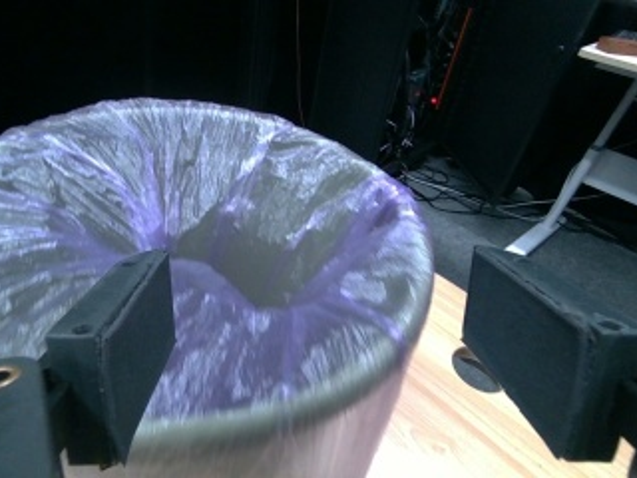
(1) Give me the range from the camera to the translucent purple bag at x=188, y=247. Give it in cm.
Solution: 23.8 cm, roughly.
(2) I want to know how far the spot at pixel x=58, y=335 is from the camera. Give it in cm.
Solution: About 6.0 cm.
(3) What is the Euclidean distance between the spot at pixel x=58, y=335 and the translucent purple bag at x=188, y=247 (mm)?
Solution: Close to 181 mm.
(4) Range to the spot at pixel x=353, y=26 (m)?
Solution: Estimated at 1.462 m.
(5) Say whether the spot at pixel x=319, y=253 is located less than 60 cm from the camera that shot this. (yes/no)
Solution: Yes
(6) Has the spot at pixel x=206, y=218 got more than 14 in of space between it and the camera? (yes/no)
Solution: No
